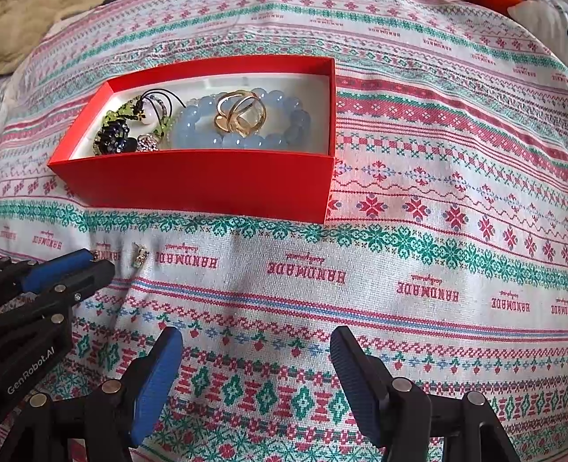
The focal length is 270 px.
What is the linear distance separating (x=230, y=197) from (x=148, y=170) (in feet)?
0.157

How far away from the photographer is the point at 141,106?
151 mm

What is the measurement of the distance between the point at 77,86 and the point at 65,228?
0.228 meters

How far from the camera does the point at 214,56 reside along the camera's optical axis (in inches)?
9.06

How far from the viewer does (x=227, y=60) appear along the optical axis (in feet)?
0.524

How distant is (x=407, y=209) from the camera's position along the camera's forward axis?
0.506ft

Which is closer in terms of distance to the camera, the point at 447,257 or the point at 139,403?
the point at 139,403

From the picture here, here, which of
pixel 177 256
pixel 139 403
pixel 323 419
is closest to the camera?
pixel 139 403

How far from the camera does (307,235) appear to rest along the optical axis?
149 mm

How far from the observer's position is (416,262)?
14.3 cm

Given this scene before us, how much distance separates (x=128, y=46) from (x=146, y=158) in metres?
0.337

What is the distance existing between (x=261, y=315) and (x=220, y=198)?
6.8cm

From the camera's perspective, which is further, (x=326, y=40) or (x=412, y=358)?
(x=326, y=40)

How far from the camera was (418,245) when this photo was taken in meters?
0.145

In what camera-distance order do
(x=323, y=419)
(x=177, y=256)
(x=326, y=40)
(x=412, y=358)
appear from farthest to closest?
(x=326, y=40)
(x=177, y=256)
(x=412, y=358)
(x=323, y=419)

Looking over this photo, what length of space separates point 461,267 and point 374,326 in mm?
67

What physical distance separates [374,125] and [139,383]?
21.9 centimetres

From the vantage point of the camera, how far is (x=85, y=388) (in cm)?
11.3

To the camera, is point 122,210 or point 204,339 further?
point 122,210

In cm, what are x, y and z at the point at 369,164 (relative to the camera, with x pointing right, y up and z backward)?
(6.0, 4.7, -18.0)

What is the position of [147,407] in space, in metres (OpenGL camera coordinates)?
(-0.041, -0.053, -0.062)

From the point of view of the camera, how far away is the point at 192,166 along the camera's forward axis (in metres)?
0.126

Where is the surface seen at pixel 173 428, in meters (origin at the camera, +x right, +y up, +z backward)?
(-0.056, -0.101, -0.105)
